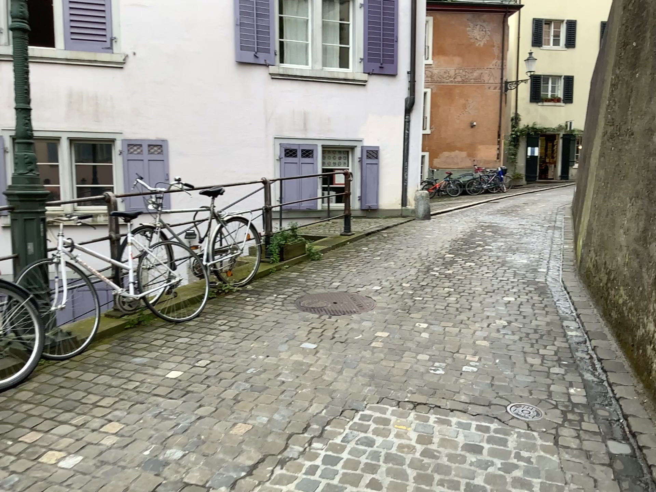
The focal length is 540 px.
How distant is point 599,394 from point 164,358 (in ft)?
8.52

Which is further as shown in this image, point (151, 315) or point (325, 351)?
point (151, 315)

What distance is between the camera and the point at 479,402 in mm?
2945

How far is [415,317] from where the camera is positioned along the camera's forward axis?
4.33 metres

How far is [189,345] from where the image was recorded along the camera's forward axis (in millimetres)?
3725

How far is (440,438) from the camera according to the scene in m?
2.60

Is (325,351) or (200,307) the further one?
(200,307)

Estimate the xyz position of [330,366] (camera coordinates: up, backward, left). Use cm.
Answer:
(-75, -340, -5)

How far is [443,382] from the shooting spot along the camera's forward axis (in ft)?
10.5

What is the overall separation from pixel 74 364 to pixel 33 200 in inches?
42.2

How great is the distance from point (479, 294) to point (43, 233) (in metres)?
3.56

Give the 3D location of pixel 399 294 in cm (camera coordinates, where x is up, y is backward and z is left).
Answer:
(-44, -497, -70)

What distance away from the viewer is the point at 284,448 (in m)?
2.50

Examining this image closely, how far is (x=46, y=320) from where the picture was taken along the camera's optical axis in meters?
3.45

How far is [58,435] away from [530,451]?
7.22ft

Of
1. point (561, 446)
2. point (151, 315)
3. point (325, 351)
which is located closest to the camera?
point (561, 446)

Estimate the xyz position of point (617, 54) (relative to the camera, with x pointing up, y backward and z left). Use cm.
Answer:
(142, -401, -217)

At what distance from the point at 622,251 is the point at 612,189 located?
2.10 ft

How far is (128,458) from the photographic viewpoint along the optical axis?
241 cm

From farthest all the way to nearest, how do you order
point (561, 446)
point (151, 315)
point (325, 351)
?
point (151, 315) > point (325, 351) > point (561, 446)

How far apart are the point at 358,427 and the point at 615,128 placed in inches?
120

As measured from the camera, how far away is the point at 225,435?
261cm
